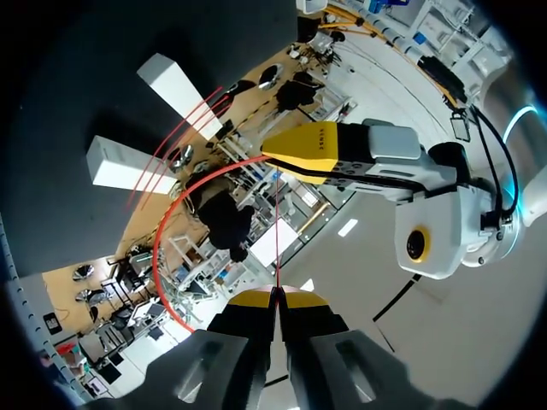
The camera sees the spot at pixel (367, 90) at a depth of 83.2 in.
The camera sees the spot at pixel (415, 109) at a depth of 63.7 in.
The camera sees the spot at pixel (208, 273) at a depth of 177.1 in.
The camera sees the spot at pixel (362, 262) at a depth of 105.3 in.
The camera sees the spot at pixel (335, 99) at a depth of 84.1 in.
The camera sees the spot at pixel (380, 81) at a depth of 67.5 in.
